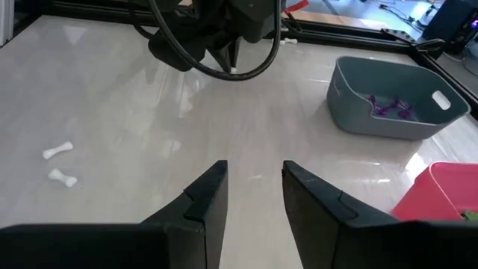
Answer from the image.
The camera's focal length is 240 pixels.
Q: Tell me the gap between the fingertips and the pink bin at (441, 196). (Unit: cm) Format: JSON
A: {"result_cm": 16.8}
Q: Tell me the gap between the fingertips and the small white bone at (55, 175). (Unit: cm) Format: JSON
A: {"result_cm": 21.0}
